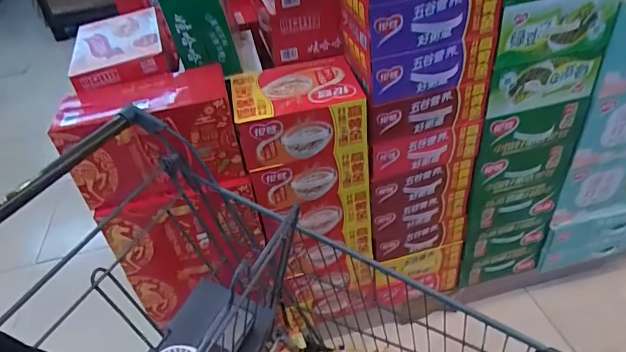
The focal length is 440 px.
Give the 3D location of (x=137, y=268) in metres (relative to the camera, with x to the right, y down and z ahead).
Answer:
(-0.411, 0.215, 1.030)

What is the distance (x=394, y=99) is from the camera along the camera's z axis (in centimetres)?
94.8

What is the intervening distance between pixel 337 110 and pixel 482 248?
2.338ft

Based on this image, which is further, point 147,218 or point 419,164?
point 419,164

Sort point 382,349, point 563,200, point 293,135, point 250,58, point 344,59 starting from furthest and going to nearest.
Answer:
point 563,200
point 250,58
point 344,59
point 293,135
point 382,349

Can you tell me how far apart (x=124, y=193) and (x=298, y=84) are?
434mm

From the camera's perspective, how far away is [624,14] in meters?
0.985

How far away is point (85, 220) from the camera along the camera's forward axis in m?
2.131

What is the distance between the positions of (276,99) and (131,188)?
358 millimetres

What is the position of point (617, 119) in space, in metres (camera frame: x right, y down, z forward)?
(0.793, -0.148, 1.148)

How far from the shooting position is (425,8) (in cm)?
86.4

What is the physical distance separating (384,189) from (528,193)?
1.469 ft

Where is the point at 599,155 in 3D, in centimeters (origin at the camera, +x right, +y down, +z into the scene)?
(79.6, -5.7, 122.3)

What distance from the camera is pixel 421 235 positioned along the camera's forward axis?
1233mm

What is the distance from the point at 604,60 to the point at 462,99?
0.378m

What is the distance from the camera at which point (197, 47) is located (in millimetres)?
968

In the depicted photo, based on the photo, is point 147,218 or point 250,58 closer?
point 147,218

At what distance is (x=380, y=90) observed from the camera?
92.6 centimetres

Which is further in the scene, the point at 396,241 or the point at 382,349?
the point at 396,241

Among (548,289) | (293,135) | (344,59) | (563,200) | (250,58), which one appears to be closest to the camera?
(293,135)

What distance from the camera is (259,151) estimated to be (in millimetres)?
926

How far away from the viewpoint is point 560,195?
1.271 metres

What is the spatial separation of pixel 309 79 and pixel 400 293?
751 millimetres
